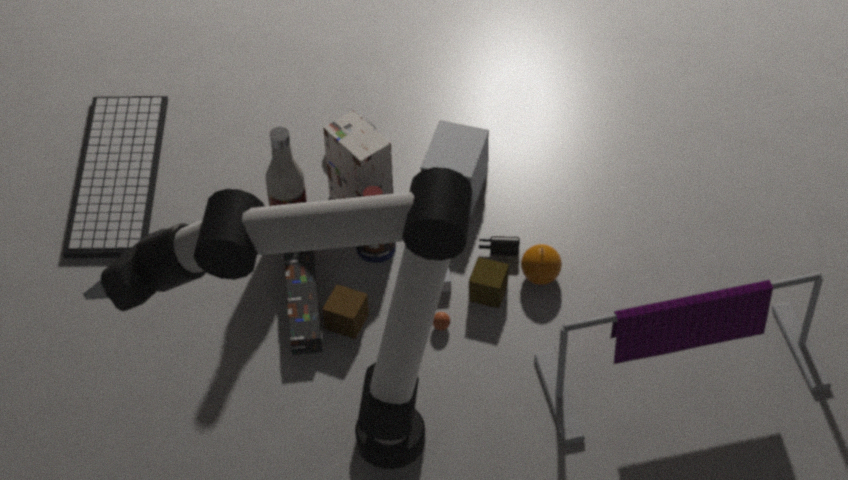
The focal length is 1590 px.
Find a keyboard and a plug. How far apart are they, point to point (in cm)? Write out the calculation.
Keyboard: pixel (116, 176), depth ≈ 263.6 cm
Plug: pixel (502, 245), depth ≈ 250.5 cm
Gap in the image plane ≈ 64.4 cm
Depth gap = 263.6 − 250.5 = 13.1 cm
Total distance = √(gap in the image plane² + depth gap²) = √(64.4² + 13.1²) = 65.7 cm
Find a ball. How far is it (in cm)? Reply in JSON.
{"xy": [441, 321], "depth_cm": 241.3}
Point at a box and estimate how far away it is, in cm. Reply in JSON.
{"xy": [356, 158], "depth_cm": 245.4}
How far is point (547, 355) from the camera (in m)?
2.38
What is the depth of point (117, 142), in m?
2.68
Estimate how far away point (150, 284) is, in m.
2.01
